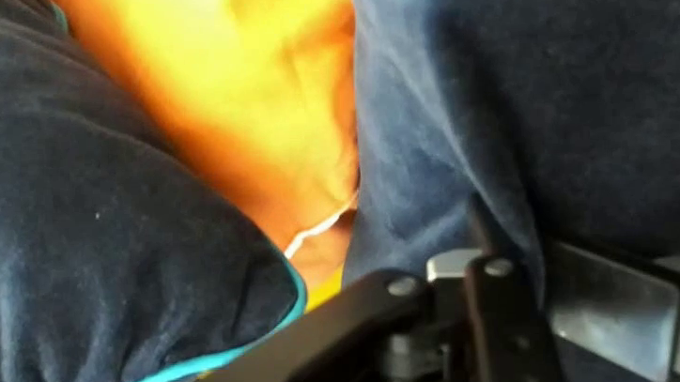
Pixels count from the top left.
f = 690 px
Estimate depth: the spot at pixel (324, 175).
The distance from the camera to the spot at pixel (324, 175) comes out to 23.0cm.
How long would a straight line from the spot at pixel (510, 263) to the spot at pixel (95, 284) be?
A straight line from the spot at pixel (510, 263) to the spot at pixel (95, 284) would be 11.2cm long.
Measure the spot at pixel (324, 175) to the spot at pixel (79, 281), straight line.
The real-world distance between the spot at pixel (324, 175) and the spot at pixel (79, 281) is approximately 8.2cm.
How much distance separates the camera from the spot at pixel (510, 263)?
From the viewpoint of this photo, the spot at pixel (510, 263) is 12.6cm away.
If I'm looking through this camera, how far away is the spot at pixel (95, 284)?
The camera is separated from the spot at pixel (95, 284) by 18.5cm.
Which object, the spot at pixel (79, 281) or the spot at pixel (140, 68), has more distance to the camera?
Of the spot at pixel (79, 281) and the spot at pixel (140, 68), the one farther from the camera is the spot at pixel (140, 68).
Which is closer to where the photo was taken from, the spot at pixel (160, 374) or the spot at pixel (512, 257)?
Of the spot at pixel (160, 374) and the spot at pixel (512, 257), the lower depth value goes to the spot at pixel (512, 257).
